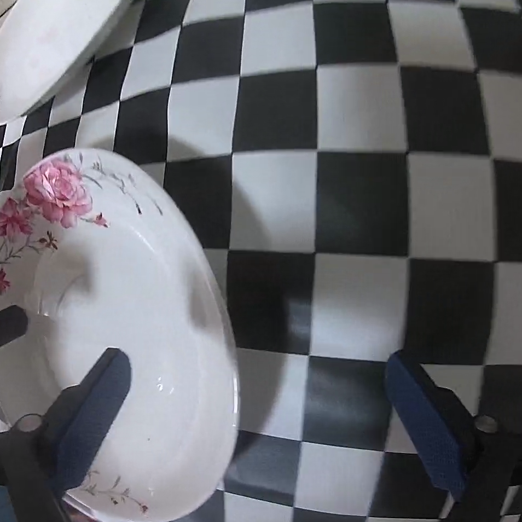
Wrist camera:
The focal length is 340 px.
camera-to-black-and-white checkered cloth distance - 5.6 in
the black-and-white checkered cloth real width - 1.6 in
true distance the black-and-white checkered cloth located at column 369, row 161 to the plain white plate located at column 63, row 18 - 12.2 in
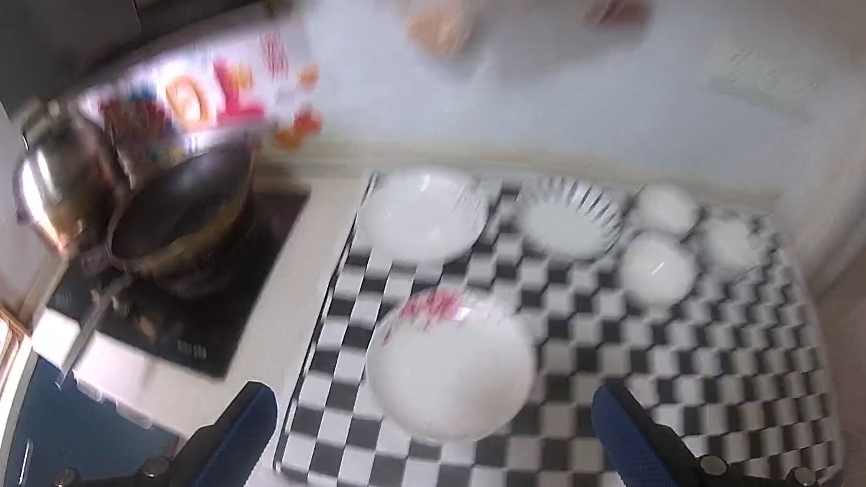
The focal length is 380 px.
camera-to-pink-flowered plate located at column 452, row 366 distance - 18.8 in
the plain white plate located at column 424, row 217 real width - 8.0 in
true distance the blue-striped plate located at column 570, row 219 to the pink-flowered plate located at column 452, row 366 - 12.8 in
